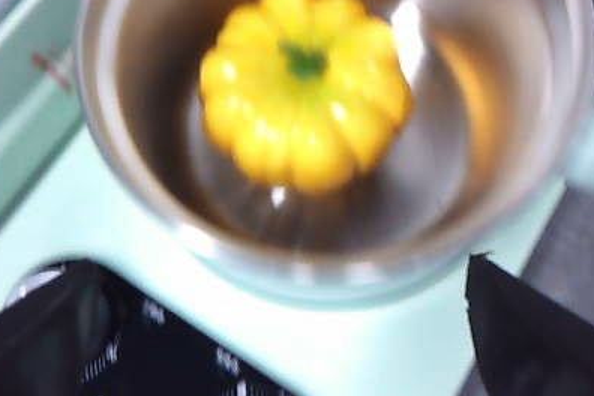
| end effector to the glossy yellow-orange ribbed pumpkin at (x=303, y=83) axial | 119 mm. |
